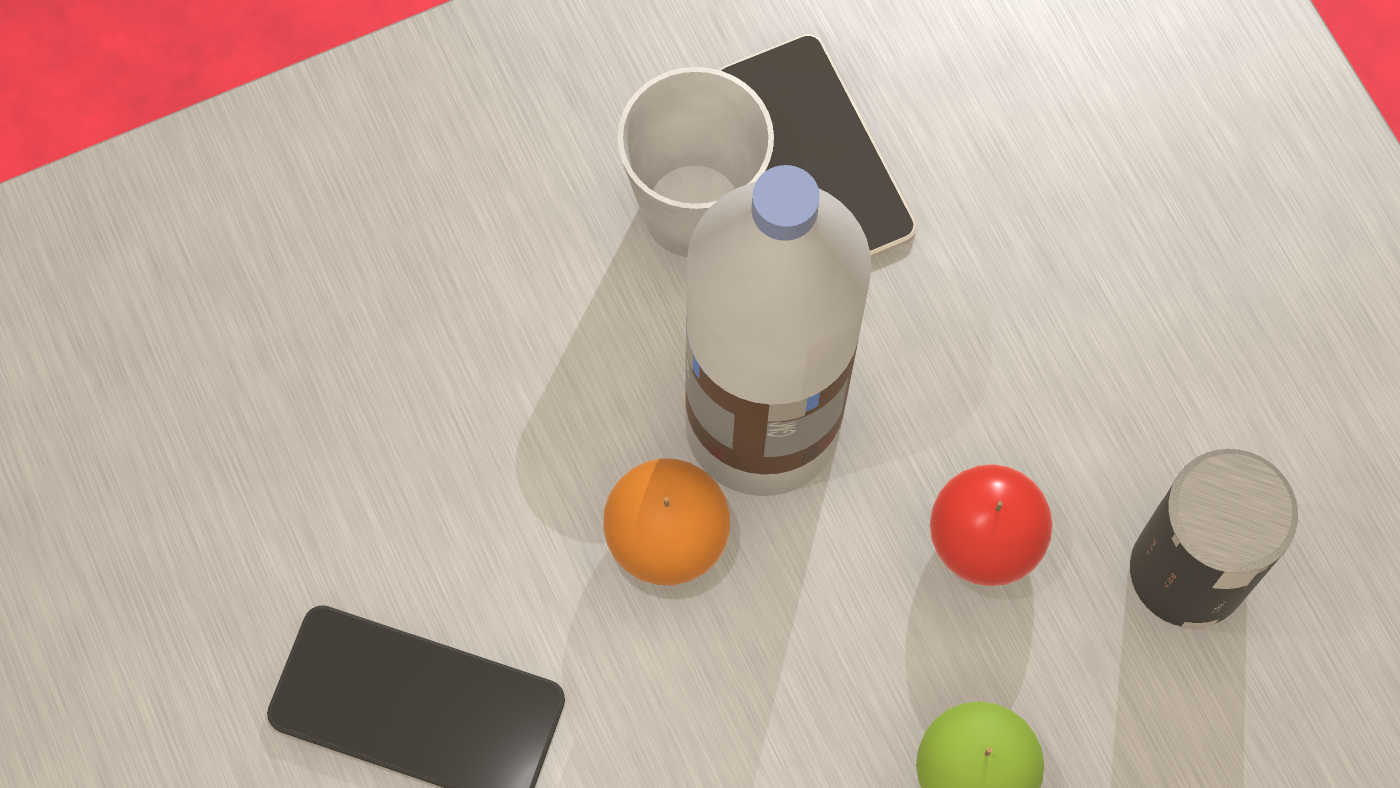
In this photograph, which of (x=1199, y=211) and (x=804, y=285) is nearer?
(x=804, y=285)

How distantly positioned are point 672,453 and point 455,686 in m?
0.179

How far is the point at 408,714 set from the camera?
4.328 feet

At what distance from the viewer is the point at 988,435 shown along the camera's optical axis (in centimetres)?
138.4

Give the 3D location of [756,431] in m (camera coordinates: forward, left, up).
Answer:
(1.267, -0.029, -0.019)

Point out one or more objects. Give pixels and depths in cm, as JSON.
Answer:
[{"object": "can", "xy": [1213, 537], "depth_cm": 123.8}, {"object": "bottle", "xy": [772, 331], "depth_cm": 114.4}]

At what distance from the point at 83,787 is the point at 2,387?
237mm

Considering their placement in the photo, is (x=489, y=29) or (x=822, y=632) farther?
(x=489, y=29)

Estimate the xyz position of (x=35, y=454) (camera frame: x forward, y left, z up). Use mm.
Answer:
(1375, 373, -34)

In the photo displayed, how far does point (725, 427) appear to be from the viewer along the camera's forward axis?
4.195 ft

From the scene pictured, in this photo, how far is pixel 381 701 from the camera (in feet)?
4.335

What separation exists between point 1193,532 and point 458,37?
536mm

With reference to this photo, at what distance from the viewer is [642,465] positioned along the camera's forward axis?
1325 mm

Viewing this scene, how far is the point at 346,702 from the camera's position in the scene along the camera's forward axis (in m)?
1.321

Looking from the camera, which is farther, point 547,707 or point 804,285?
point 547,707

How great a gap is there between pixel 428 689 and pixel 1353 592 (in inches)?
20.16

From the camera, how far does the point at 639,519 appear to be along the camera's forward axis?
130.2cm

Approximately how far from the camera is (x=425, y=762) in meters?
1.310
